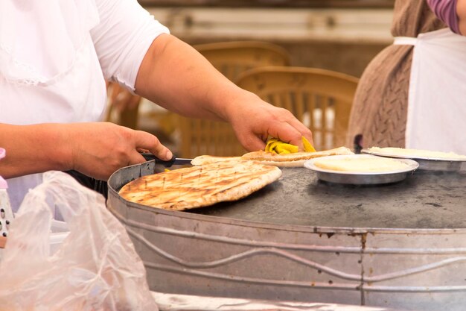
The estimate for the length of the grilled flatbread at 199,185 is 0.28 meters.
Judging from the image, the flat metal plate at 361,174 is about 0.20 meters long.
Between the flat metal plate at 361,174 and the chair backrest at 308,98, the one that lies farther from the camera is the chair backrest.
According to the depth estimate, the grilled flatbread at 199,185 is 1.79 meters from the camera.
